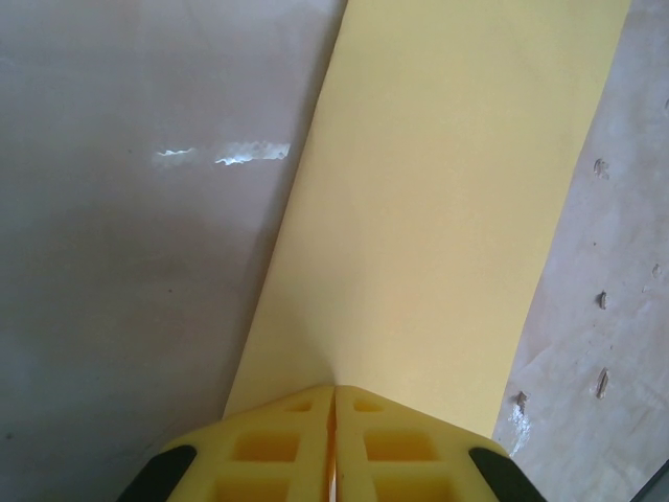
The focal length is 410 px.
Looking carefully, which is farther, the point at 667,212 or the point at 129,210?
the point at 667,212

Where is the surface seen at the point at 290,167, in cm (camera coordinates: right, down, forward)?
(-0.7, -1.6, 7.6)

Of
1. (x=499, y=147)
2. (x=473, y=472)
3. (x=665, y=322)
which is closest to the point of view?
(x=473, y=472)

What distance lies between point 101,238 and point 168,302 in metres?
0.015

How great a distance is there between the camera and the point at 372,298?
0.092 m

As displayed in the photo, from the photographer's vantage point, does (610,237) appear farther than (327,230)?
Yes

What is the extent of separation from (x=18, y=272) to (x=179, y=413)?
35 millimetres

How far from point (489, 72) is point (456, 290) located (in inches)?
2.11

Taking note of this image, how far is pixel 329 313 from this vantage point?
87mm

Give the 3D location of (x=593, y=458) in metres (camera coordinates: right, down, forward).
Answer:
(0.125, 0.096, 0.191)

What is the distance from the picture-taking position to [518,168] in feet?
0.364

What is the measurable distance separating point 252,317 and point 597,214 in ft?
0.428

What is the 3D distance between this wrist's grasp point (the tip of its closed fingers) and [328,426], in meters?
0.018

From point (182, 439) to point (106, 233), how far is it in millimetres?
35

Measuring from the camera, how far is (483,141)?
0.330 ft

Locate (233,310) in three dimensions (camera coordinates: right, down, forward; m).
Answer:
(-0.017, 0.010, 0.075)

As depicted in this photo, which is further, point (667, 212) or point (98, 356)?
point (667, 212)

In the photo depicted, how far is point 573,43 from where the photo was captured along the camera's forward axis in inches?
4.45

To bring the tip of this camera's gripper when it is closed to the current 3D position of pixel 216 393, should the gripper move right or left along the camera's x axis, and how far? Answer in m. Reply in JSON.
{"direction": "left", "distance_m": 0.022}

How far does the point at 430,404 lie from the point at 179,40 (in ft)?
0.331

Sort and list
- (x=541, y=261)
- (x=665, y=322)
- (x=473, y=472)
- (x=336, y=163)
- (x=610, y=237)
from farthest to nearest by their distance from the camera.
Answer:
(x=665, y=322), (x=610, y=237), (x=541, y=261), (x=336, y=163), (x=473, y=472)

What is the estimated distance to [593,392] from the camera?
6.88 inches

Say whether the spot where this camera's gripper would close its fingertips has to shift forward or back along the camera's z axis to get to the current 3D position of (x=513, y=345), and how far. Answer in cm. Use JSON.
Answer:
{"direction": "forward", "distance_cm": 3.4}

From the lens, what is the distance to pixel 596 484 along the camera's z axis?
201mm

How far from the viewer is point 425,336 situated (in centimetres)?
10.4

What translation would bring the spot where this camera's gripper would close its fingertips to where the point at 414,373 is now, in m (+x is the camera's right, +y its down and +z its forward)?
(0.021, -0.004, 0.011)

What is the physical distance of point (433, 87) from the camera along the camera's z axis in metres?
0.089
